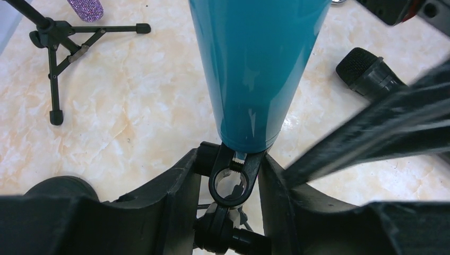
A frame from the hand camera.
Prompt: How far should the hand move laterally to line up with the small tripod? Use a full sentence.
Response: The side-to-side move that centers the gripper on the small tripod is 226mm left.

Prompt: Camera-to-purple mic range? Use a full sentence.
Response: The depth of the purple mic is 329mm.

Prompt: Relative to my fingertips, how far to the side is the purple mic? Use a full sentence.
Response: For the fingers to line up with the purple mic, the hand should shift 202mm left.

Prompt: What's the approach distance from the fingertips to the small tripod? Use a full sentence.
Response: The gripper's remaining advance to be level with the small tripod is 200mm.

